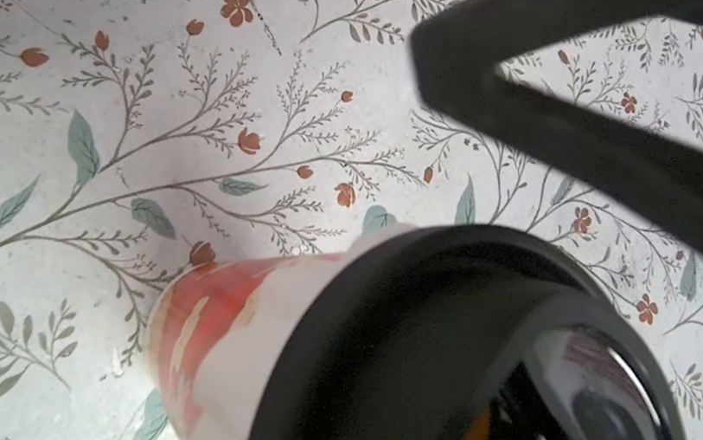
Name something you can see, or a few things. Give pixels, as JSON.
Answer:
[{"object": "black plastic lid", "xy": [429, 438]}]

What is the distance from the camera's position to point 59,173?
219mm

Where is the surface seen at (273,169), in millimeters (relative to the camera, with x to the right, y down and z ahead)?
(-36, -22, 258)

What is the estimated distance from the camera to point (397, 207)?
0.941 ft

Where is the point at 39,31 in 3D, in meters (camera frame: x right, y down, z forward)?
(-0.123, -0.069, 0.215)

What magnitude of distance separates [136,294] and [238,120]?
0.260 feet

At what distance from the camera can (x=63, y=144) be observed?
0.220m

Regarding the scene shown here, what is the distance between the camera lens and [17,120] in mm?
212

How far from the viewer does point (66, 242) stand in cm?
22.1

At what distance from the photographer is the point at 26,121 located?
0.214 m

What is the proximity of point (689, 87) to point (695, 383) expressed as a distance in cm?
17.8

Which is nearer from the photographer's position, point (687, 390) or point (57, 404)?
point (57, 404)

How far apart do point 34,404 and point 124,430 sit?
1.37 inches

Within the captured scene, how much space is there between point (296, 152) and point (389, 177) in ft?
0.163

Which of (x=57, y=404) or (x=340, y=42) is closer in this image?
(x=57, y=404)

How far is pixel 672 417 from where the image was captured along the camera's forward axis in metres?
0.113

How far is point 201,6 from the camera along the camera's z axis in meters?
0.243

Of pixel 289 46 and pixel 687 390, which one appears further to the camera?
pixel 687 390
